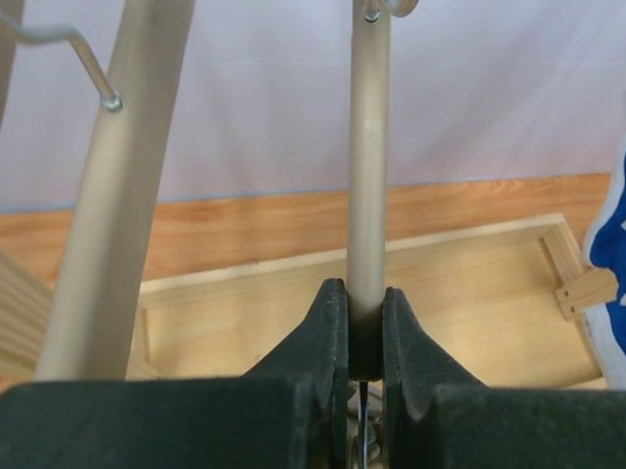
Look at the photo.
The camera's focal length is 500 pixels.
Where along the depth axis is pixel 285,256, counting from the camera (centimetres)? 65.3
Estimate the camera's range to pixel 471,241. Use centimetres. 63.8
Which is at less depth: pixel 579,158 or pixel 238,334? pixel 238,334
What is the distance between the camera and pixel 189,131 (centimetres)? 56.3
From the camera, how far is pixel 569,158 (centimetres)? 70.6
